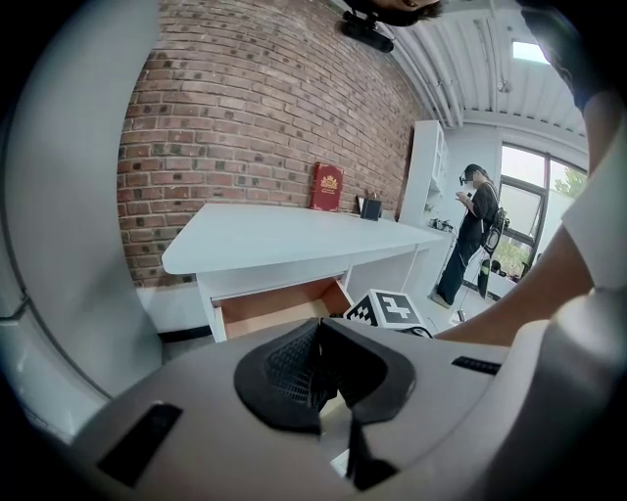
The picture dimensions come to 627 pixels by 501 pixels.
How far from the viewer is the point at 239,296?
0.770 feet

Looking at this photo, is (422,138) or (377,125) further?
(422,138)

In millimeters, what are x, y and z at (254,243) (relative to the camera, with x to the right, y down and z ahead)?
(-87, -6, 199)

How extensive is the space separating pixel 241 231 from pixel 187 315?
786mm

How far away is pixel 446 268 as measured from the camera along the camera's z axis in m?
1.285

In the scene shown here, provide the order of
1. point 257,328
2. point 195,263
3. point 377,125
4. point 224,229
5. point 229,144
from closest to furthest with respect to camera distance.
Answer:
point 195,263 < point 224,229 < point 257,328 < point 229,144 < point 377,125

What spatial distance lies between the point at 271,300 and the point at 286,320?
86 millimetres

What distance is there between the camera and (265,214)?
1.457 feet

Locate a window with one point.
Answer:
(534, 196)

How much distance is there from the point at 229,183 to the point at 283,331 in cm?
71.1

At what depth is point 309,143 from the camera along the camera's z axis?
732 millimetres

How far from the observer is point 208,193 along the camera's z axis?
1.794 feet

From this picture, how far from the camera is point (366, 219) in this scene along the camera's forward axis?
32.17 inches

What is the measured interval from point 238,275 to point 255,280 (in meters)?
0.030

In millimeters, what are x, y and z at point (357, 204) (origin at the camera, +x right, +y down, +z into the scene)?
(327, -351, 1142)

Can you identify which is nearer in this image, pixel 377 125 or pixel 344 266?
pixel 344 266

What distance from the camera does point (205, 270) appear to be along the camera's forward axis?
0.424 feet

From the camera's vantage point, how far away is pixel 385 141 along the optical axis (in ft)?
3.581
